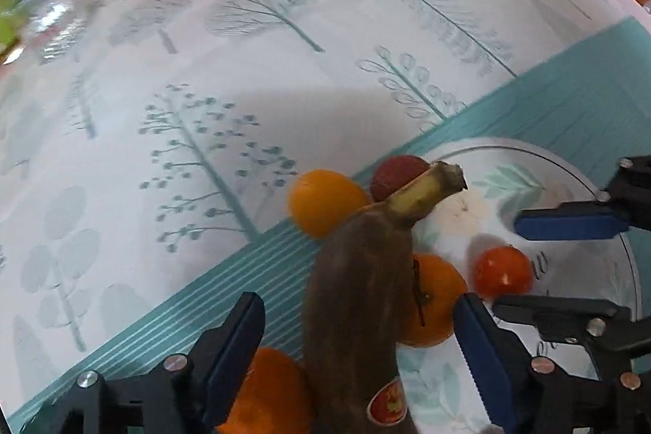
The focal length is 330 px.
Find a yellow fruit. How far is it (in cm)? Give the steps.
Pixel: (322, 198)
Opposite edges: (294, 220), (349, 179)
Apparent size = √((349 − 294)² + (220 − 179)²) = 69 px
Physical size ≈ 3.0 cm
Distance = focal length × physical size ÷ apparent size = 330 × 3.0 ÷ 69 = 14.3 cm
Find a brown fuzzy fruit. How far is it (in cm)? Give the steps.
Pixel: (397, 171)
Opposite edges: (370, 190), (417, 157)
Apparent size = √((417 − 370)² + (190 − 157)²) = 57 px
Physical size ≈ 2.6 cm
Distance = focal length × physical size ÷ apparent size = 330 × 2.6 ÷ 57 = 15.1 cm
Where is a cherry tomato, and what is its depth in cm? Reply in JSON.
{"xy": [503, 270], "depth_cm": 13.9}
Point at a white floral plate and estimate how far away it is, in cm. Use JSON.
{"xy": [512, 176], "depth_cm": 17.8}
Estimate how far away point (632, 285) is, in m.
0.16
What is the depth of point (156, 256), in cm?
15.0
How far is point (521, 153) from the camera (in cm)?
18.4
